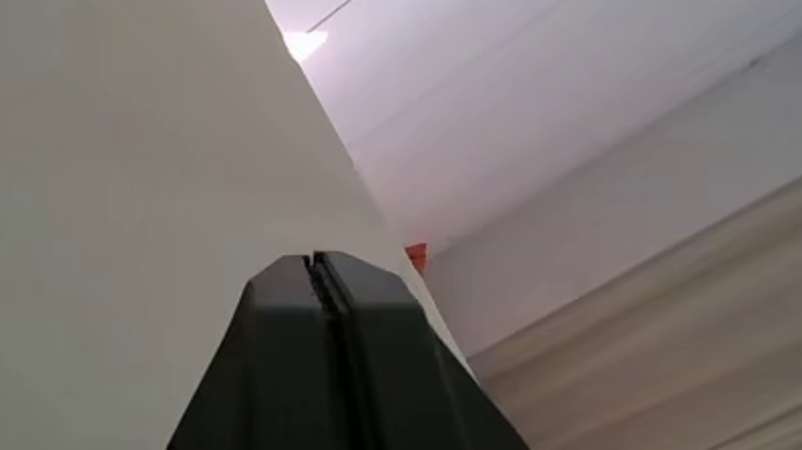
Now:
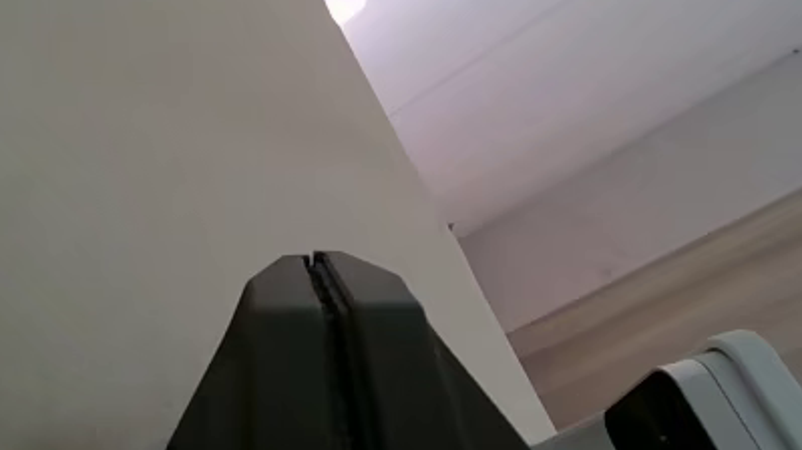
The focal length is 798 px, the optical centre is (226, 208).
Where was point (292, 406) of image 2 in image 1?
on the gripper
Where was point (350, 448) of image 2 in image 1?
on the gripper
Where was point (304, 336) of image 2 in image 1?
on the gripper
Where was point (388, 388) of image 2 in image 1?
on the gripper
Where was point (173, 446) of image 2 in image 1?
on the gripper
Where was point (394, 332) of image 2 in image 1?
on the gripper
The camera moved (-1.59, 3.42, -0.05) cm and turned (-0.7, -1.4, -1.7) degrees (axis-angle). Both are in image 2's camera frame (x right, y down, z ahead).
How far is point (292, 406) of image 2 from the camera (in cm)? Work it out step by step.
Same point in image 1: it moves with the camera, so can't triangulate
Depth by eye ≈ 6.7 cm
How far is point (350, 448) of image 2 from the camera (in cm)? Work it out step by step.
Same point in image 1: it moves with the camera, so can't triangulate
Depth by eye ≈ 6.6 cm
